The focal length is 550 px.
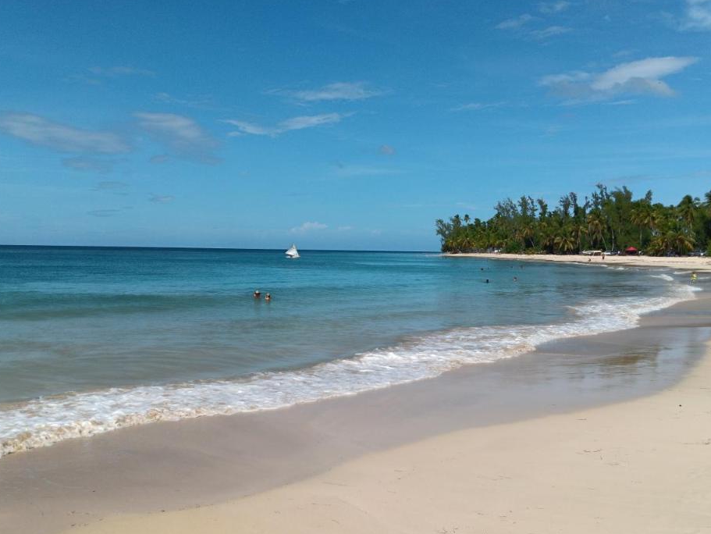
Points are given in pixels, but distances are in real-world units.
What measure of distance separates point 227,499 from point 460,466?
2513 millimetres

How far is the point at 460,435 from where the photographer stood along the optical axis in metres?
7.28

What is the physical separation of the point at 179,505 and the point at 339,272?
61.3 metres

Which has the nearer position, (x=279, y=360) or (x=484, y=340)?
(x=279, y=360)

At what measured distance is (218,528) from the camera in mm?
4653

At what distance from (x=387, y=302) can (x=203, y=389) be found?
1876 cm

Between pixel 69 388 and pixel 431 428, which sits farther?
pixel 69 388

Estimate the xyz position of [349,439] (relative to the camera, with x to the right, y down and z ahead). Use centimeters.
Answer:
(-8, 228, 722)

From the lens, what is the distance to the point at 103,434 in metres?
7.42

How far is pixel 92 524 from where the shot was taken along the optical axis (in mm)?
4791

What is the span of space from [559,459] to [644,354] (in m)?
8.44

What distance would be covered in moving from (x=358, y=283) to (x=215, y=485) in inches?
1528

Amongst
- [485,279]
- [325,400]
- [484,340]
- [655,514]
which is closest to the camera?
[655,514]

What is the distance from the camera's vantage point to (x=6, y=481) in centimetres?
581

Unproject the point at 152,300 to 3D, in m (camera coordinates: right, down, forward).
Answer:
(-9.88, 1.69, 27.19)

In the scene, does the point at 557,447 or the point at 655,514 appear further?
the point at 557,447

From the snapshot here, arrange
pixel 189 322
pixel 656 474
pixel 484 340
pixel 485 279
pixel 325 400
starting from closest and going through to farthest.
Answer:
pixel 656 474 < pixel 325 400 < pixel 484 340 < pixel 189 322 < pixel 485 279

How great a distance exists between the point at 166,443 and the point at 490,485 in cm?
408

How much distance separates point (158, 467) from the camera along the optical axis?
6231 millimetres

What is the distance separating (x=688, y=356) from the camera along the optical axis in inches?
505

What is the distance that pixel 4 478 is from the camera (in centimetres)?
589

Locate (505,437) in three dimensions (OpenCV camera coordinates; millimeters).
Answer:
(1953, 2225, 7092)

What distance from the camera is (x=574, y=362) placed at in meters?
12.4
